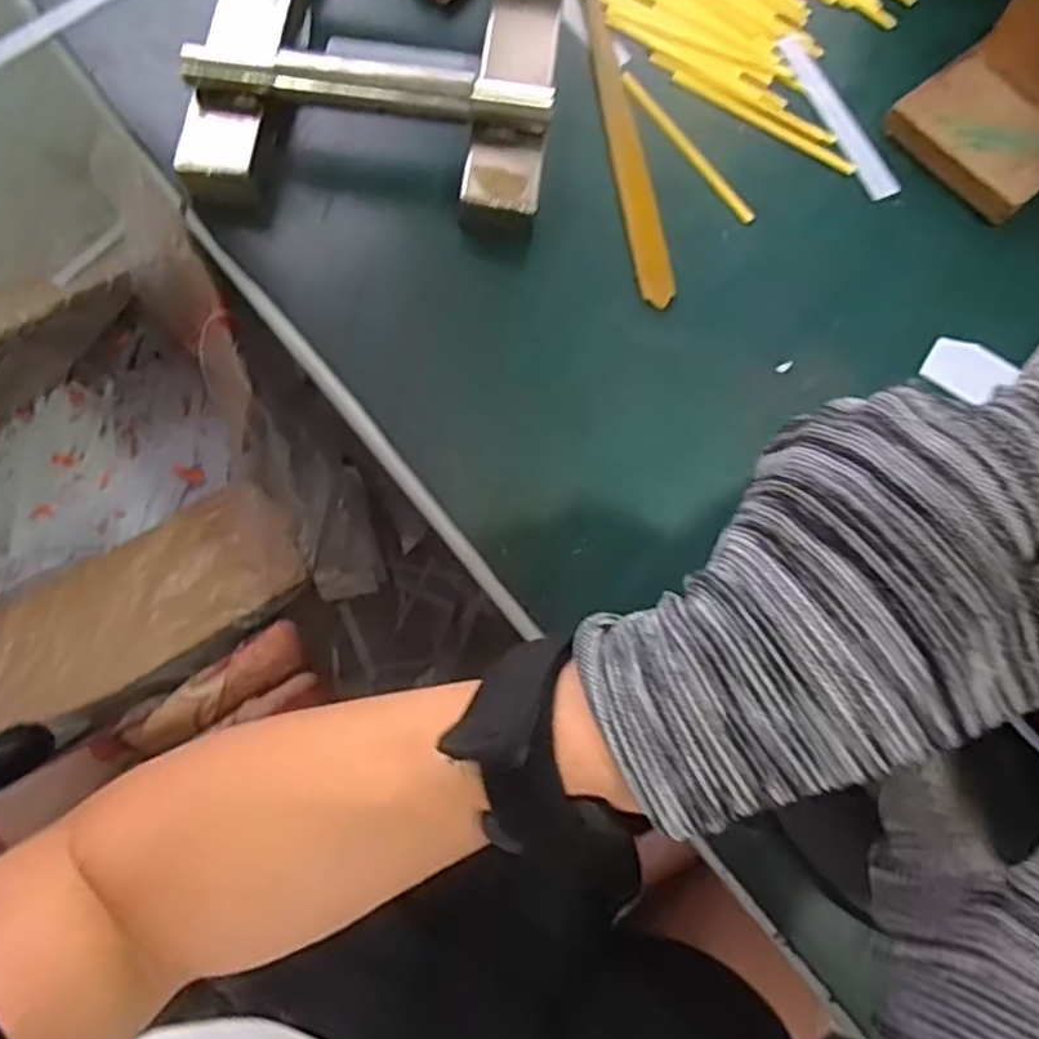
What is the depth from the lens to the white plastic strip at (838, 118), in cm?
43.3
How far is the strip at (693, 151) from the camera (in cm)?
42.1
